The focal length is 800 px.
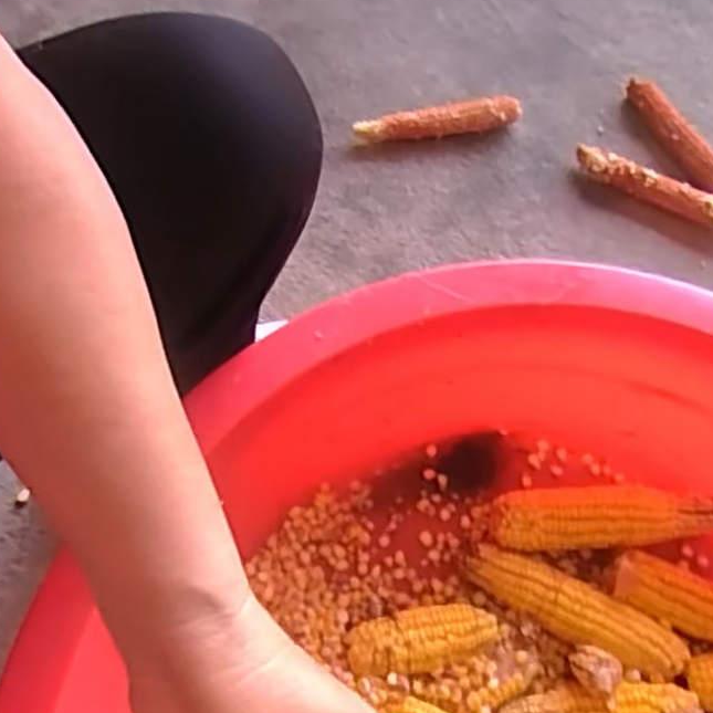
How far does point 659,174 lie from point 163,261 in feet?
2.038

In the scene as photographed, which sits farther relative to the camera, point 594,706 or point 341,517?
point 341,517

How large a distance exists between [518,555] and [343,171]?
410 mm

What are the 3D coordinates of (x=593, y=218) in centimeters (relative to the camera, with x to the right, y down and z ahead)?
(24.6, -14.4, 82.2)

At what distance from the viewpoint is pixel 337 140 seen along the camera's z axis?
82.6cm

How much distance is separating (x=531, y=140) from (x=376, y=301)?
0.388 m

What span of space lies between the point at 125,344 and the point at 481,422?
46.6 centimetres

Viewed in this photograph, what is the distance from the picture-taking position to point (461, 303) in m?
0.576

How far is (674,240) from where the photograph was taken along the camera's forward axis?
0.820 meters

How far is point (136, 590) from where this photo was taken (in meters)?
0.267

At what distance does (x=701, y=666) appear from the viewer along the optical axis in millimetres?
634

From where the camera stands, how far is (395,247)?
0.792 metres

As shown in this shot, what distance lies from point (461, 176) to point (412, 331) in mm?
313

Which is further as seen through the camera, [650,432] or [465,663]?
[650,432]

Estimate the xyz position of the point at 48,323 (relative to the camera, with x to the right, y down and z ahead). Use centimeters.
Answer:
(-9.9, -1.1, 25.6)

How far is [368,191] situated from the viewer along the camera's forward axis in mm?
807

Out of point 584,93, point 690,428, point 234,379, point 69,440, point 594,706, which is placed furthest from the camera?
point 584,93

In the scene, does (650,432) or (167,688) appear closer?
(167,688)

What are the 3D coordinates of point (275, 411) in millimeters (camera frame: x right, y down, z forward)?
(-56, 38, 564)

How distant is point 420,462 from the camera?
0.697m

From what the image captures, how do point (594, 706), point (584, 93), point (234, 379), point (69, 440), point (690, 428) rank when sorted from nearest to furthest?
point (69, 440) → point (234, 379) → point (594, 706) → point (690, 428) → point (584, 93)

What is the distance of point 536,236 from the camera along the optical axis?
32.15 inches

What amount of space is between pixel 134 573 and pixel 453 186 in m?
0.636
